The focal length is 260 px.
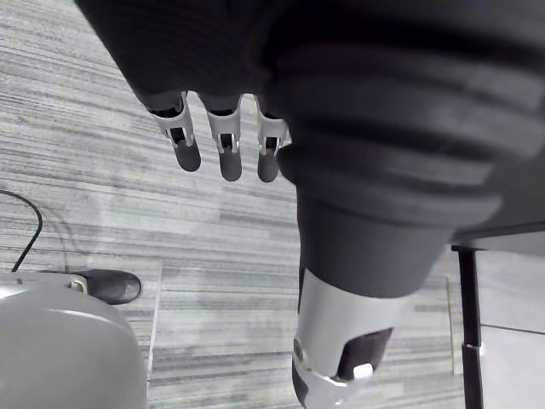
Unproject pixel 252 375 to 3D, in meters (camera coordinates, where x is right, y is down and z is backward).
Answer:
(-0.072, 0.413, -0.649)

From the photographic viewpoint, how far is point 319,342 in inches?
3.26

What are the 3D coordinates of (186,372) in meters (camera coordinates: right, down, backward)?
(-0.216, 0.371, -0.590)

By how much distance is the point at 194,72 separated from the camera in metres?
0.076

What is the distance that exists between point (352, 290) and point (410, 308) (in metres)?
1.005

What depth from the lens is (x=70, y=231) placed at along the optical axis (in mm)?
543

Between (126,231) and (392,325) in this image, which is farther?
(126,231)

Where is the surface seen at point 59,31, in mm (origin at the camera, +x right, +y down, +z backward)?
(-525, -422, -599)

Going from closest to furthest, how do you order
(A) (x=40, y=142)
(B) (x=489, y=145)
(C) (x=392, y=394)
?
(B) (x=489, y=145)
(A) (x=40, y=142)
(C) (x=392, y=394)

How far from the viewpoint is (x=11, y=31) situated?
1.825 ft

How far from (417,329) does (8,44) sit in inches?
54.44

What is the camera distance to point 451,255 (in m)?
1.017

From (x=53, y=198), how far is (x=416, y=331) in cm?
111.7

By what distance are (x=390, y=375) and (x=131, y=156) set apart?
3.229 feet

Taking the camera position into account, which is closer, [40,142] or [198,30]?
[198,30]

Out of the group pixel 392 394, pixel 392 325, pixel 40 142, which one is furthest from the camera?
pixel 392 394

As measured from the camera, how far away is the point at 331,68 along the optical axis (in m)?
0.046

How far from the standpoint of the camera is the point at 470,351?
2.987 ft

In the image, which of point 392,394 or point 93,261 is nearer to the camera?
point 93,261

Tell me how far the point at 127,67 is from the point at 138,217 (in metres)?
0.594

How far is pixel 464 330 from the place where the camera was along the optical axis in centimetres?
93.8

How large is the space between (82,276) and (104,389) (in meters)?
0.390

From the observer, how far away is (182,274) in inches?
24.41
